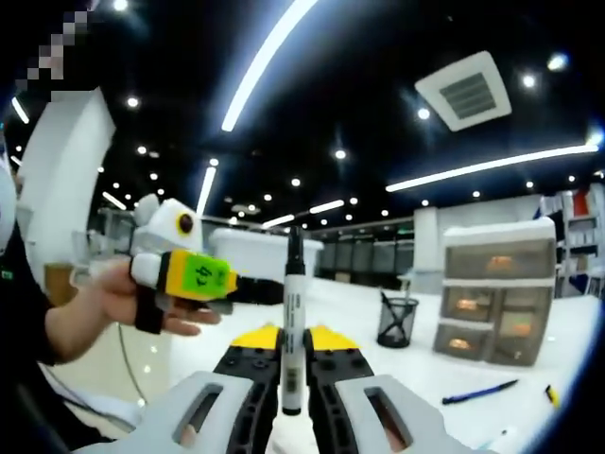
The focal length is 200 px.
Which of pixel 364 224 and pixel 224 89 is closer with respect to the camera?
pixel 224 89

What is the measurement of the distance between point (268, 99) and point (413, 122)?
1.96 metres

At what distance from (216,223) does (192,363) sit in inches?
258.92

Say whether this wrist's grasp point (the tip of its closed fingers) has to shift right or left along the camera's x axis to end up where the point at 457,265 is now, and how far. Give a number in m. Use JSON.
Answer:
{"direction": "right", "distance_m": 0.257}

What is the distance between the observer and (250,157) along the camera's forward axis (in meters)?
3.63

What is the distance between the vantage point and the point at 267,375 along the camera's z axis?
0.06 meters

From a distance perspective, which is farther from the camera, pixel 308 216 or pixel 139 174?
pixel 308 216

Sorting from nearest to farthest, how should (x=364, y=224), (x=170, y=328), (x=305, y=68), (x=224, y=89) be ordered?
(x=170, y=328) → (x=305, y=68) → (x=224, y=89) → (x=364, y=224)

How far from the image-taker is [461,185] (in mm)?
3426

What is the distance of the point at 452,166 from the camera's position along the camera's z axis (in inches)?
109.38

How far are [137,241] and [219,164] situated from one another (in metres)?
4.23

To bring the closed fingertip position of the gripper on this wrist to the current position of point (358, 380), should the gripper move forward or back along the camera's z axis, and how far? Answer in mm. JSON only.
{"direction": "back", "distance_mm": 71}

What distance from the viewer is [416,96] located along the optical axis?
63.33 inches

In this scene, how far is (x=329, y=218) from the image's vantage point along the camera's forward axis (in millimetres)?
5896

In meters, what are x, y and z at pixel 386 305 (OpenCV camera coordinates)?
(0.180, 0.145, 0.357)

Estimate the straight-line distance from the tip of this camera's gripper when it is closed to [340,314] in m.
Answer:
0.53

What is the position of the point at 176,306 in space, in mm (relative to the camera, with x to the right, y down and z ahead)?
(-126, 76, 173)

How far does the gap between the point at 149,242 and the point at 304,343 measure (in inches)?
6.47

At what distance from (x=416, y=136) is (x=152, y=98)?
12.692ft

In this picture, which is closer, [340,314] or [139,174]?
[340,314]

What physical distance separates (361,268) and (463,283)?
541.9 cm

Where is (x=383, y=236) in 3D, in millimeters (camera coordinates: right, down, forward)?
(2379, 84, 5156)

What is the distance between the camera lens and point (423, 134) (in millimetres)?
2268

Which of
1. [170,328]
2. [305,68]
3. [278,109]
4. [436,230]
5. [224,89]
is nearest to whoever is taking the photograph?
[170,328]

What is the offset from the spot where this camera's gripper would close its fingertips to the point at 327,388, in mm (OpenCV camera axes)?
(0, 1, -71)

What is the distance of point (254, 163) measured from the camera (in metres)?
3.84

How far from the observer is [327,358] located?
7.5 centimetres
